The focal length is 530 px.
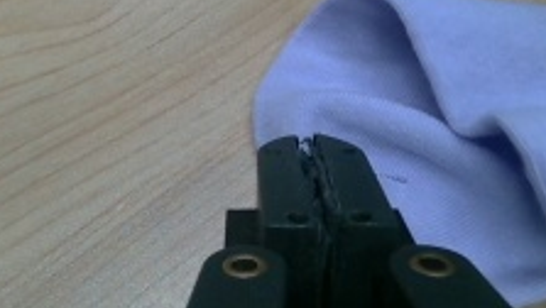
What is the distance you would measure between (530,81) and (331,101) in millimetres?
51

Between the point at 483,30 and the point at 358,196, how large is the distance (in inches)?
2.49

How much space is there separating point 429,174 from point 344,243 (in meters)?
0.036

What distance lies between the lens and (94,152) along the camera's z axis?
118mm

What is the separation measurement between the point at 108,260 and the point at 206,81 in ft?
0.162

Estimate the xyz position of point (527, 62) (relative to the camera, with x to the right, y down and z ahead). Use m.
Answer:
(0.058, -0.021, 0.123)

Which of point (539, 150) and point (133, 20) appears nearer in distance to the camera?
point (539, 150)

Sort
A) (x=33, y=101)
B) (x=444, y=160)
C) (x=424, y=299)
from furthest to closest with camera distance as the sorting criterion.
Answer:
(x=33, y=101) > (x=444, y=160) > (x=424, y=299)

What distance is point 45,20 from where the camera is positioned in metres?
0.135

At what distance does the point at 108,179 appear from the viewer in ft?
0.379

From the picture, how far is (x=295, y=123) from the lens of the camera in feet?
0.341

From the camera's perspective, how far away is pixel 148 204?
114mm

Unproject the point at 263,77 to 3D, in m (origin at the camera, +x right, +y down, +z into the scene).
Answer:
(-0.003, -0.019, 0.133)

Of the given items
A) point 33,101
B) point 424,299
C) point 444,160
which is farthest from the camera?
point 33,101

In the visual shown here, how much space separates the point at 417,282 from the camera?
0.066 meters

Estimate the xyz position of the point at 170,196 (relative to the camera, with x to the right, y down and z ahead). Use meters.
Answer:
(-0.022, 0.009, 0.115)

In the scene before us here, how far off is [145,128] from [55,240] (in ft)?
0.105

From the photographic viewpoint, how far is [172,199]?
0.376 feet

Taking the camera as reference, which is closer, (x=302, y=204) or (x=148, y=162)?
(x=302, y=204)

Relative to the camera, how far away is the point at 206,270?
69 millimetres

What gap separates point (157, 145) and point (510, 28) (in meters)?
0.085

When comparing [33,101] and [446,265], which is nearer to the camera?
[446,265]

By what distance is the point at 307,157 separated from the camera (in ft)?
0.312
